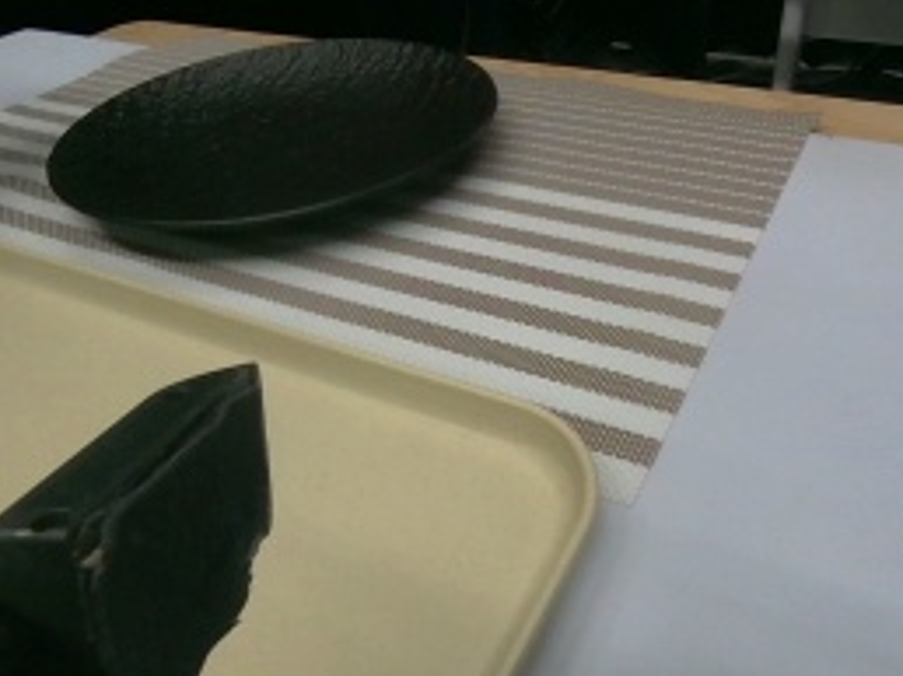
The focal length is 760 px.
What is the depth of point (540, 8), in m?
1.730
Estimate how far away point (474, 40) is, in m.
1.550
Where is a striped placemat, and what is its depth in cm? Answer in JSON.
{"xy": [565, 274], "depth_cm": 28.7}
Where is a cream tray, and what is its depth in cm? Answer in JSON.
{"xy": [572, 471], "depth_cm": 20.3}
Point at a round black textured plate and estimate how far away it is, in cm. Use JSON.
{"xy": [285, 131], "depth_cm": 38.3}
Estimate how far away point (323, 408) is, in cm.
23.6
